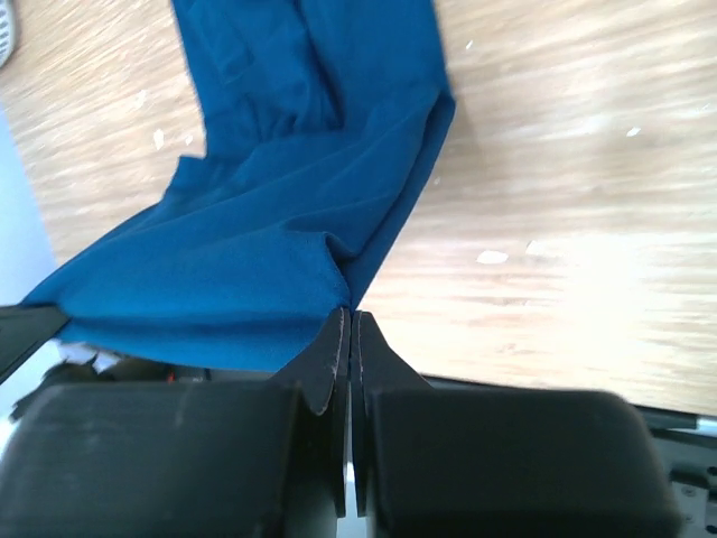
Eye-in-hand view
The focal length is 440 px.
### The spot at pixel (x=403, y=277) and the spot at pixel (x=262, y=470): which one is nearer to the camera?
I'd say the spot at pixel (x=262, y=470).

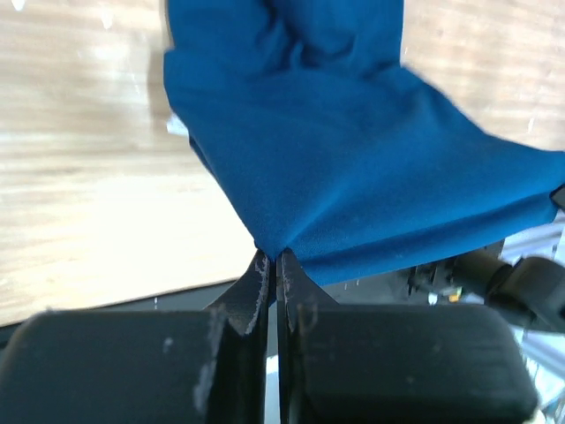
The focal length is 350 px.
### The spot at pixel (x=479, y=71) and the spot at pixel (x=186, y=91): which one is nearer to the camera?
I'd say the spot at pixel (x=186, y=91).

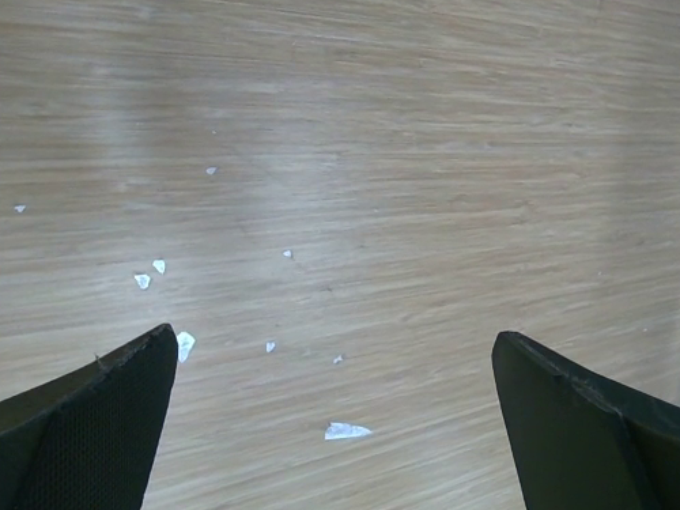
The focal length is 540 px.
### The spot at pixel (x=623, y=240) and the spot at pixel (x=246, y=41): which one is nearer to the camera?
I'd say the spot at pixel (x=246, y=41).

